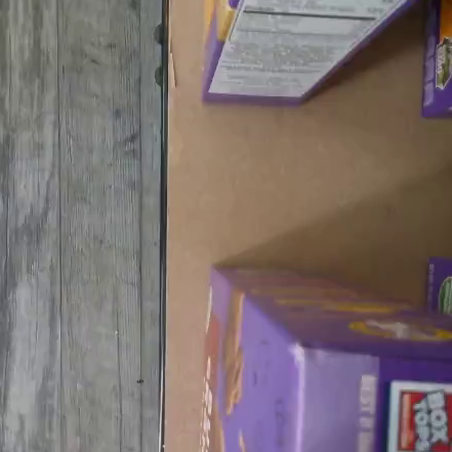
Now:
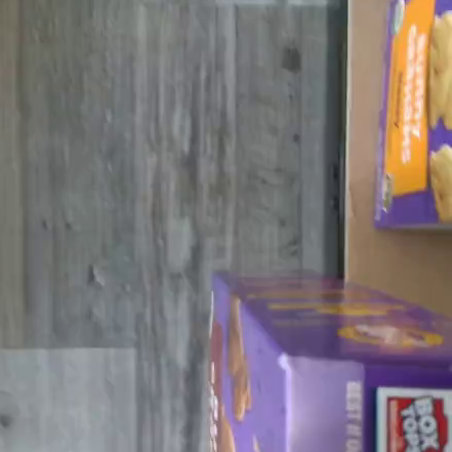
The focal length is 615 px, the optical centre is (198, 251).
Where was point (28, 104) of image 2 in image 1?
out of view
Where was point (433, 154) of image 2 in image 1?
out of view
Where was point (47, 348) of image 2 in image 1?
out of view
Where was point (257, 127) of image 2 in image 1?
out of view
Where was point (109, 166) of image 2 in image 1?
out of view
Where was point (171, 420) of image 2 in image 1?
out of view
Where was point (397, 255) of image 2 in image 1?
[230, 140]
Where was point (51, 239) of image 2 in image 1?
out of view
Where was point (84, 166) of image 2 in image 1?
out of view
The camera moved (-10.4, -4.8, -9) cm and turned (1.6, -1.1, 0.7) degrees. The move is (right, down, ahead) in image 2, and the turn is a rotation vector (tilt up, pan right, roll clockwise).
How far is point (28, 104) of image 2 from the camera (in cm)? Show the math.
Match in image 1: out of view, so can't triangulate
Depth ≈ 44.6 cm
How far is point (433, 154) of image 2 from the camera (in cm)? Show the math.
Match in image 1: out of view, so can't triangulate
Depth ≈ 29.5 cm
